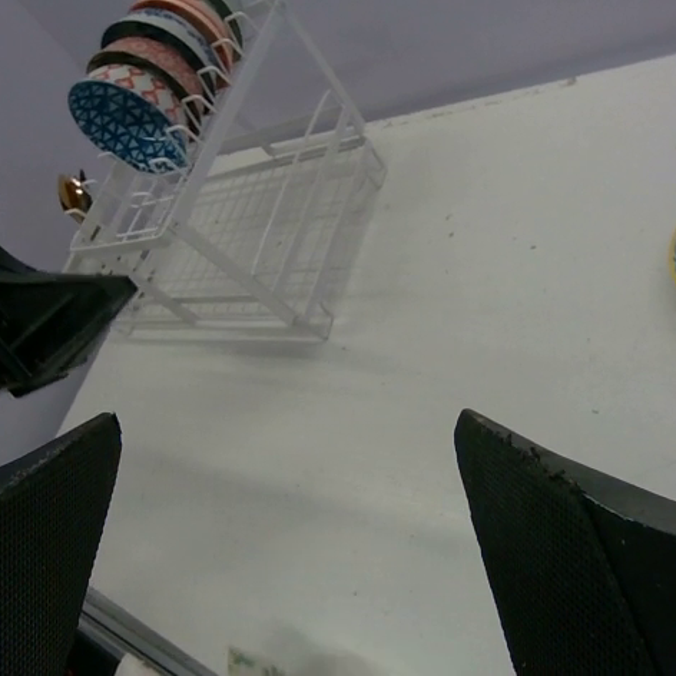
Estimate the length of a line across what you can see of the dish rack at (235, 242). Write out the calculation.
Physical span ≈ 43.1 cm
Edges: (181, 334), (295, 18)
Apparent span = √((295 - 181)² + (334 - 18)²) = 336 px
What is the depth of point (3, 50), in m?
0.82
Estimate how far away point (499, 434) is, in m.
0.12
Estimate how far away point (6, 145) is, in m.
0.83
